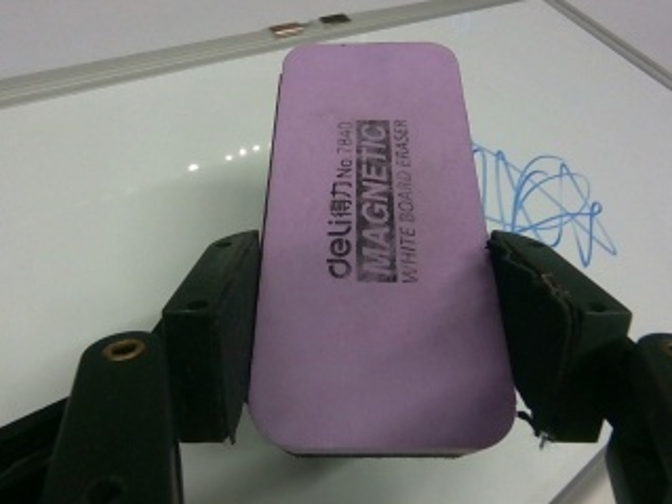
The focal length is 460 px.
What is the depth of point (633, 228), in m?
0.219
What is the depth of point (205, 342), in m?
0.072
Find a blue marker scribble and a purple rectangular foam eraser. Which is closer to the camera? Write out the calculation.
Blue marker scribble: pixel (540, 205), depth ~ 21.5 cm
Purple rectangular foam eraser: pixel (382, 372), depth ~ 8.6 cm
Compare the depths: 8.6 < 21.5
Closer: purple rectangular foam eraser
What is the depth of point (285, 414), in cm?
8.4
